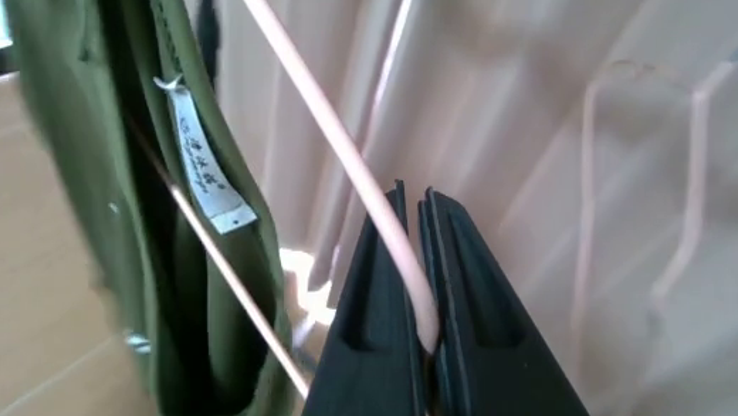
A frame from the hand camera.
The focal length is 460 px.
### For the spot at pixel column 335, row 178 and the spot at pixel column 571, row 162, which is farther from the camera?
spot at pixel column 335, row 178

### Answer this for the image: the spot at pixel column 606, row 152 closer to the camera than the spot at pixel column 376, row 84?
yes

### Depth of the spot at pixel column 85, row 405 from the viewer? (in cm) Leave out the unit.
102.1

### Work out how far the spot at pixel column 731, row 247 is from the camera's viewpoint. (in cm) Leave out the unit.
54.8

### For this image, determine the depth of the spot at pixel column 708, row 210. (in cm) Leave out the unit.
53.8

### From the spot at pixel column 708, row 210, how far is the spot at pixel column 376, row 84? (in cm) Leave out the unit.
47.2

